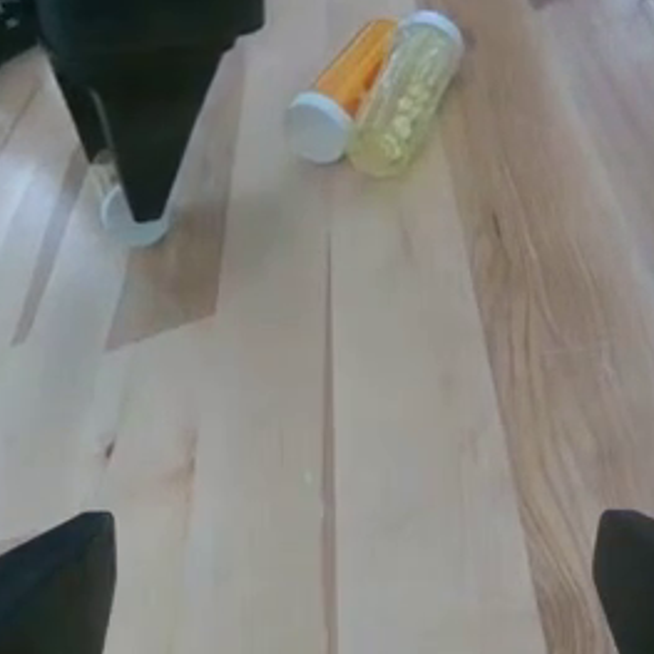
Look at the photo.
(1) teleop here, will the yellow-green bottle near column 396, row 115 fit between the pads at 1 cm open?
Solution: No
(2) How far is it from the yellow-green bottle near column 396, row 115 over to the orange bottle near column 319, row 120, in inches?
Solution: 1.1 in
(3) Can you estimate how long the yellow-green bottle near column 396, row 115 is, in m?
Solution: 0.067 m
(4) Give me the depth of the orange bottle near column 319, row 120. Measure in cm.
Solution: 29.4 cm
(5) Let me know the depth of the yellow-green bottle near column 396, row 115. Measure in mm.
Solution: 286 mm
